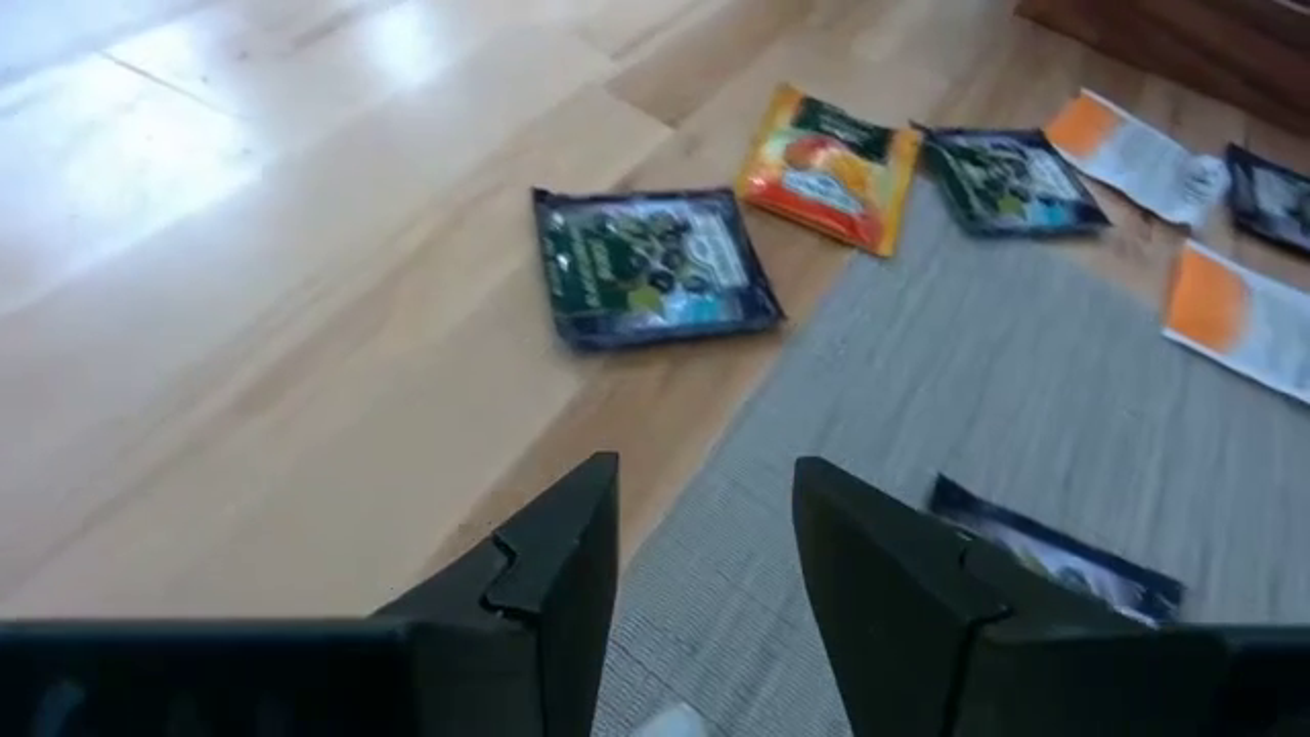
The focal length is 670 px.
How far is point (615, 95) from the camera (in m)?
0.275
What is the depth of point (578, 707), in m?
0.074
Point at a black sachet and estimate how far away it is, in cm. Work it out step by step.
Location: (656, 263)
Opposite edges: (544, 272), (754, 248)
Apparent size = √((754 − 544)² + (272 − 248)²) = 211 px
Physical size ≈ 7.3 cm
Distance from the camera = focal length × physical size / apparent size = 670 × 7.3 / 211 = 23.2 cm
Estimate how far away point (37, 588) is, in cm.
14.4
